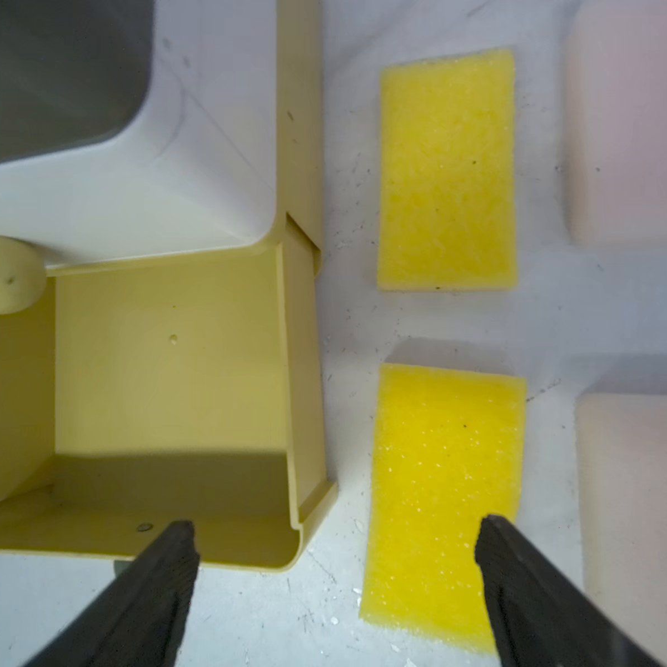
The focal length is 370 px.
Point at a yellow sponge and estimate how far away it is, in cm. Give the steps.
Pixel: (448, 415)
Edges: (372, 501), (514, 514)
Span in the image = √((514 − 372)² + (514 − 501)²) = 143 px
Physical span ≈ 6.5 cm
Depth = focal length × physical span / span in the image = 370 × 6.5 / 143 = 16.8 cm
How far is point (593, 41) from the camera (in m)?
0.18
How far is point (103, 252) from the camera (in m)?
0.15
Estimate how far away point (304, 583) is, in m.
0.21
